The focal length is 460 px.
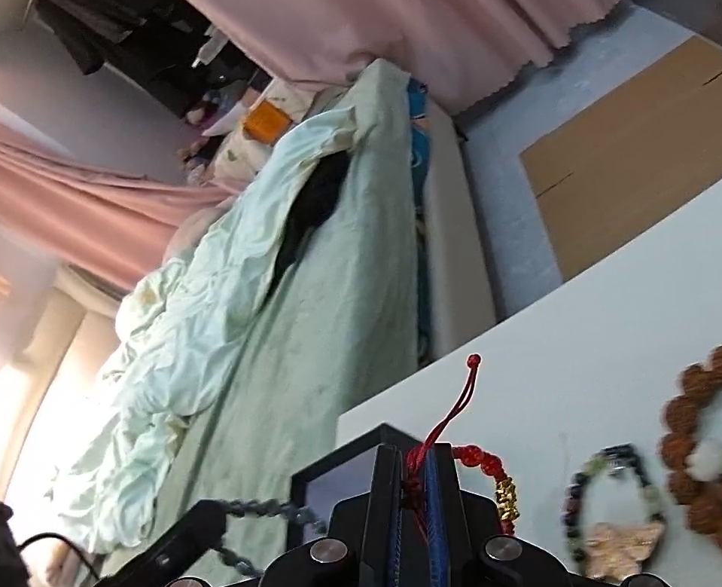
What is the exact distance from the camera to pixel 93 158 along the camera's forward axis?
6.241 feet

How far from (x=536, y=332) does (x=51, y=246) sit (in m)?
2.526

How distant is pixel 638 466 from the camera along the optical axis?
0.184m

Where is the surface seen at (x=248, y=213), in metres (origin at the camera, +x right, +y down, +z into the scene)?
(-0.298, -0.214, 1.198)

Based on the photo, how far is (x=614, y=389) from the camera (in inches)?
8.65

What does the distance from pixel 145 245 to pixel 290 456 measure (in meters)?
1.973

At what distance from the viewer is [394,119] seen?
1077mm

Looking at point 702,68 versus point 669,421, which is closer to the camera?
point 669,421

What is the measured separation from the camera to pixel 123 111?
219.3cm

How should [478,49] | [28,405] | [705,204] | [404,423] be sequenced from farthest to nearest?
[28,405] > [478,49] > [404,423] > [705,204]

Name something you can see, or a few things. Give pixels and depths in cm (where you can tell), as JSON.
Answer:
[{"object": "red cord bracelet", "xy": [481, 460]}, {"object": "small dark bead bracelet", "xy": [613, 521]}, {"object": "white table", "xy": [703, 276], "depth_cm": 20.3}]

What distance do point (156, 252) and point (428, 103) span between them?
1476 mm

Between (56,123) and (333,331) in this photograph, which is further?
(56,123)

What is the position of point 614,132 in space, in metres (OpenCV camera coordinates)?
(0.613, -0.416, 0.981)

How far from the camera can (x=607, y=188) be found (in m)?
0.912

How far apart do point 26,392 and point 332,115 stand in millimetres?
1993

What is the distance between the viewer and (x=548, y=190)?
107.8cm

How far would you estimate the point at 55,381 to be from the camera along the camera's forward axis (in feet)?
6.339
